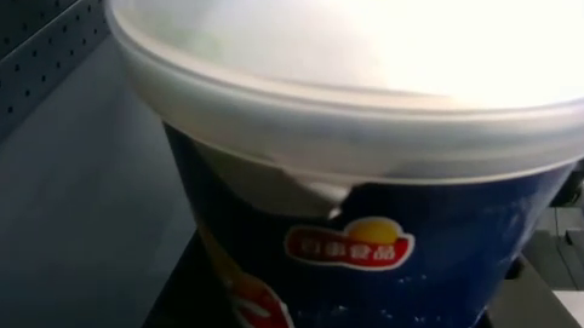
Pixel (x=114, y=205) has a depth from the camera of twenty-nine centimetres.
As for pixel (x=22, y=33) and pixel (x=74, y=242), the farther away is pixel (x=22, y=33).
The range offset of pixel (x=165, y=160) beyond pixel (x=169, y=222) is five centimetres.
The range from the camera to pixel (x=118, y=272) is twenty-five centimetres.
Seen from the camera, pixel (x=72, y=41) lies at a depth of forty-two centimetres.
